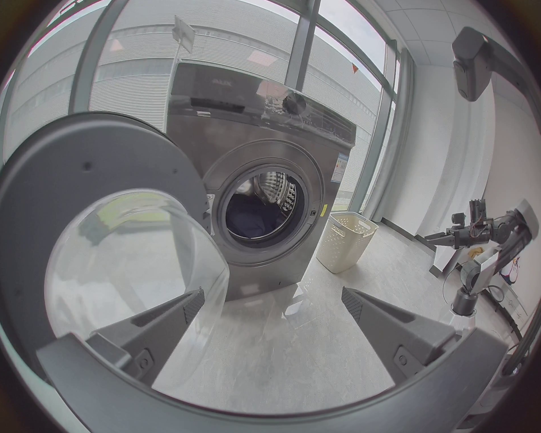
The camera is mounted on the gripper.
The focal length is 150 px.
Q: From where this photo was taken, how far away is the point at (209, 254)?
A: 9.2 in
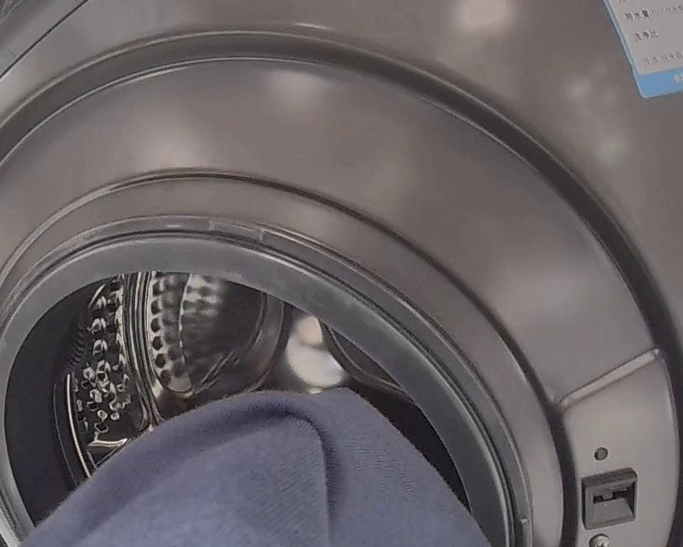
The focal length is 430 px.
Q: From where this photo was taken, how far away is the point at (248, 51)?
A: 5.7 in
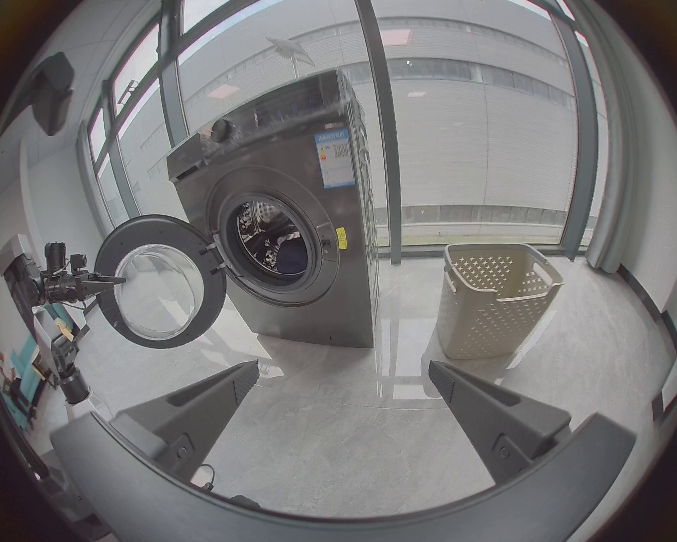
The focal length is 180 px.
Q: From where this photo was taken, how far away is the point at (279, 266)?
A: 26.3 in
